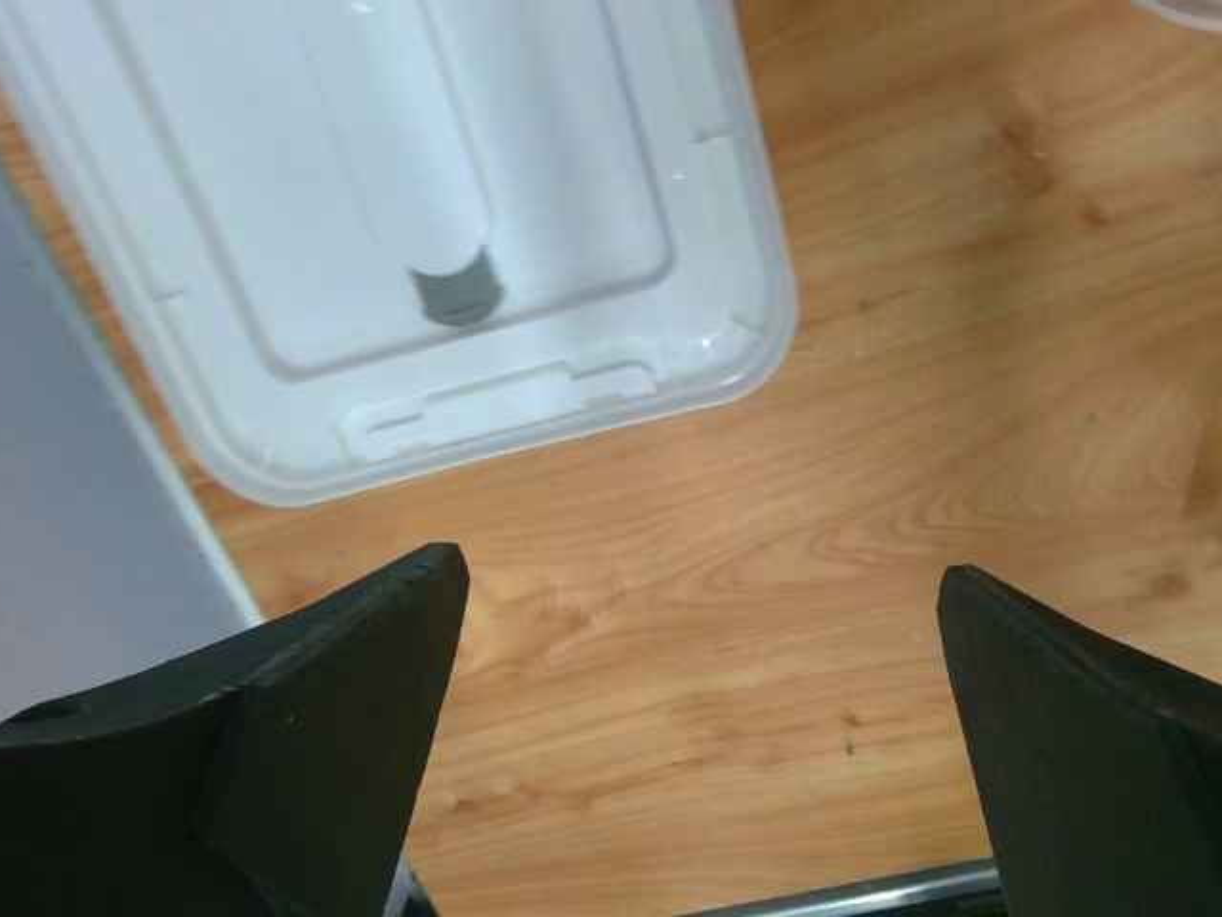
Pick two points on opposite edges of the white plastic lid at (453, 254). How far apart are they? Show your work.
True size ~ 23.5 cm
Edges: (88, 254), (787, 254)
Size in pixels = 787 - 88 = 699 px
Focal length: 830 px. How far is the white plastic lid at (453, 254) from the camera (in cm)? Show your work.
Distance = focal length * true size / size in pixels = 830 * 23.5 / 699 = 27.9 cm
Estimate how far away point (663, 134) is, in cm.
25.5
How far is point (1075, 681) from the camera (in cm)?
9.4
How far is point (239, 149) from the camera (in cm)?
26.8
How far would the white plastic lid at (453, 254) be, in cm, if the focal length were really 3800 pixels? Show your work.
Distance = focal length * true size / size in pixels = 3800 * 23.5 / 699 = 127.8 cm
